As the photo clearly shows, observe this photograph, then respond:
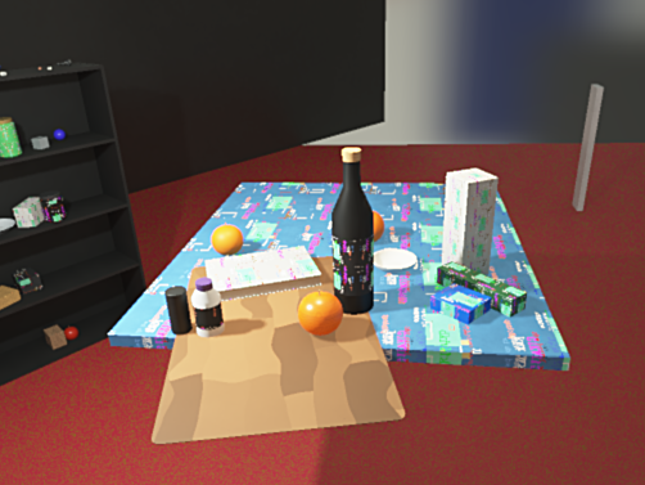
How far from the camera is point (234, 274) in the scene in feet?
3.777

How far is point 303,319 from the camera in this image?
0.947m

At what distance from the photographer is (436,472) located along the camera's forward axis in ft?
5.606

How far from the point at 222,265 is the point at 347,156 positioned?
1.342ft

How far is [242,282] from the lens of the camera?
1.118m

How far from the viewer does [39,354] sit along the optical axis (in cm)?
236.0

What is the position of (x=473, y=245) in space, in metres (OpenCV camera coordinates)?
(0.302, 0.005, 1.121)

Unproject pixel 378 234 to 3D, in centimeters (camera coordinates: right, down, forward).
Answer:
(13.0, -1.8, 130.2)

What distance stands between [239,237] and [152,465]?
37.61 inches

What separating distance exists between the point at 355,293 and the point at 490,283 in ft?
0.849

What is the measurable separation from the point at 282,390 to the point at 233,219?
76.0cm

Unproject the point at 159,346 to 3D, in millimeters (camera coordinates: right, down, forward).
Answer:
(-295, 189, 1004)

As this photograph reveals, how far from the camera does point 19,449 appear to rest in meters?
1.861

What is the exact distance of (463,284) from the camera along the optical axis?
3.539 ft

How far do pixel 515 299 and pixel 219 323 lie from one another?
53.1 cm

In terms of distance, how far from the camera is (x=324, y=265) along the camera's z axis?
123.1cm

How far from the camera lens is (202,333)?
98.2 cm

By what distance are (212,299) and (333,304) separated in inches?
8.24
